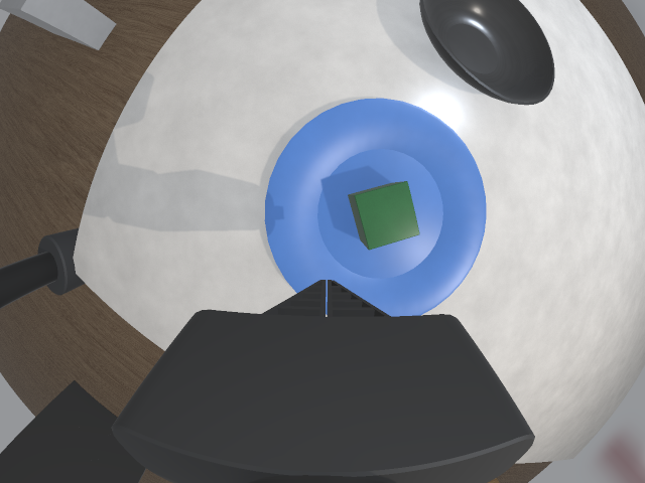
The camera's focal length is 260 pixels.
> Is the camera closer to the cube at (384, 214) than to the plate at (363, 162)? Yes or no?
Yes.
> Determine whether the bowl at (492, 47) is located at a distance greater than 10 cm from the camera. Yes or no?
Yes.
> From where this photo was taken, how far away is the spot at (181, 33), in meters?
0.196 m.
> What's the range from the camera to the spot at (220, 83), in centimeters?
21.2 cm.
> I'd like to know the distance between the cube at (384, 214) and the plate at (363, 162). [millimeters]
63 mm.
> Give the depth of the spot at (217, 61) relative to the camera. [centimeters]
20.7 cm.
